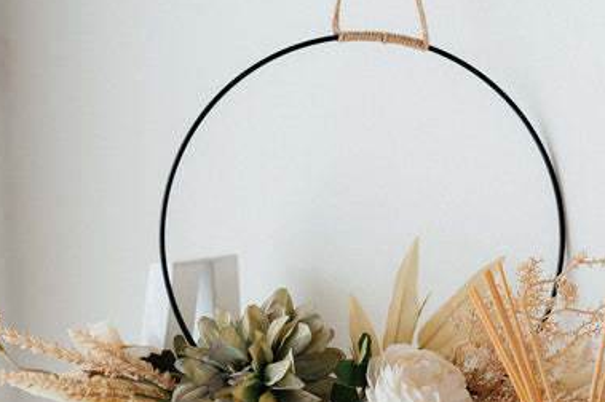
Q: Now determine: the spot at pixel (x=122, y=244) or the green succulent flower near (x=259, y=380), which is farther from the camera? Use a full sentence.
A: Of the spot at pixel (x=122, y=244) and the green succulent flower near (x=259, y=380), the one sitting further away is the spot at pixel (x=122, y=244).
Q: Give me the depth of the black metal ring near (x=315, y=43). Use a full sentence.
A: The black metal ring near (x=315, y=43) appears at a camera distance of 110.2cm.
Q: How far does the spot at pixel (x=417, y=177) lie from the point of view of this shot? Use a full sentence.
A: In this image, the depth of the spot at pixel (x=417, y=177) is roughly 110.7cm.
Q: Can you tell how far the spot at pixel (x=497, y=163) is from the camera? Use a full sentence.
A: The z-distance from the camera to the spot at pixel (x=497, y=163) is 108.1cm.
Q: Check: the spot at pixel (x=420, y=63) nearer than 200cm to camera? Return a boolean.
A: true
